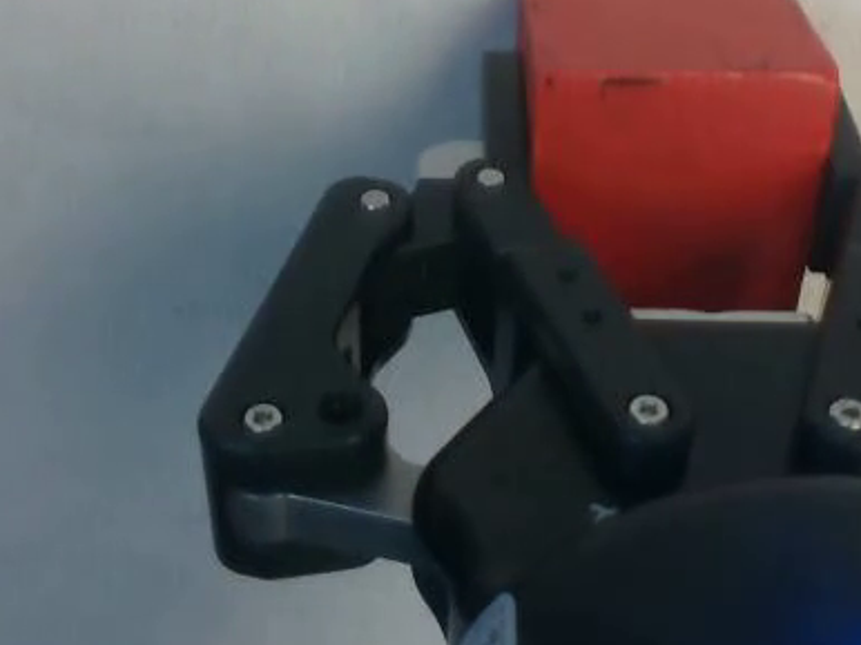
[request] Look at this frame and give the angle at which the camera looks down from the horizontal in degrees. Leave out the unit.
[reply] 56
